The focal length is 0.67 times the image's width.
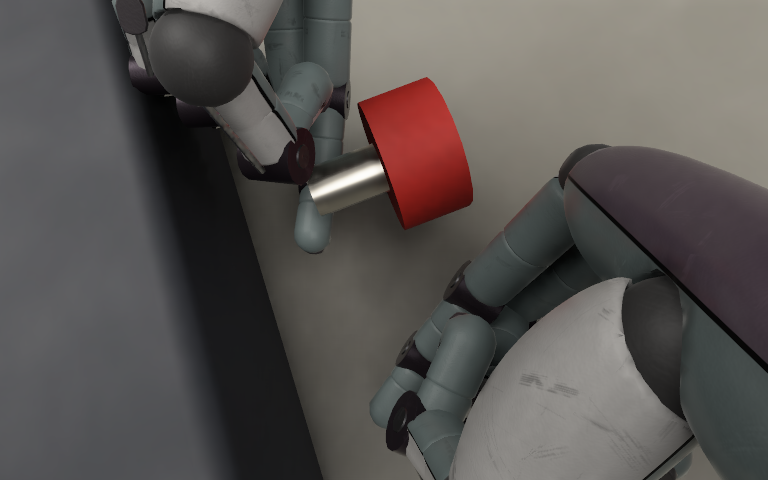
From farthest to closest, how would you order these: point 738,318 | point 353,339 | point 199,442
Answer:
point 353,339 > point 199,442 > point 738,318

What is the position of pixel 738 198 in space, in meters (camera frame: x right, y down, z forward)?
(0.054, -0.006, 0.080)

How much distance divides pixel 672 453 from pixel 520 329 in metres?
0.089

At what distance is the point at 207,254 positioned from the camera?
16.6cm

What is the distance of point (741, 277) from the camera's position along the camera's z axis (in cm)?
6.7

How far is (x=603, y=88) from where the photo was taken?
246mm

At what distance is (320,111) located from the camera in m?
0.163

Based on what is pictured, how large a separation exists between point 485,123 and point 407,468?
157 mm

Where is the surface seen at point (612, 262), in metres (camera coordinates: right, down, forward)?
(0.041, 0.004, 0.093)

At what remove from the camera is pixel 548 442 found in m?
0.081

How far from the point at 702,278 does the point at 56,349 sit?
0.146m

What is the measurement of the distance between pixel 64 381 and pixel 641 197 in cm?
14.1

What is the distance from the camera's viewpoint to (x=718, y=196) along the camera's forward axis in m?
0.082

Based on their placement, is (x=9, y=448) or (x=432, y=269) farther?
(x=432, y=269)

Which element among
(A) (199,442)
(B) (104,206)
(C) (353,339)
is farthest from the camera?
(C) (353,339)

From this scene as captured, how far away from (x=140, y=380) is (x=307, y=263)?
111mm

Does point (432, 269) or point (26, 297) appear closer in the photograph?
point (26, 297)

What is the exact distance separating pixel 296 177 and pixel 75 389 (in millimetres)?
79

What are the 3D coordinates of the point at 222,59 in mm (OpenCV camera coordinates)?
(-34, -38, 110)

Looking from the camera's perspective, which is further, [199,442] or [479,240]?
[479,240]

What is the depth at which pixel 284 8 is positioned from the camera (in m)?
0.181

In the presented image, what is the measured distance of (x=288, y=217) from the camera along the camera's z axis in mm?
243

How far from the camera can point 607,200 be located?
0.099 meters
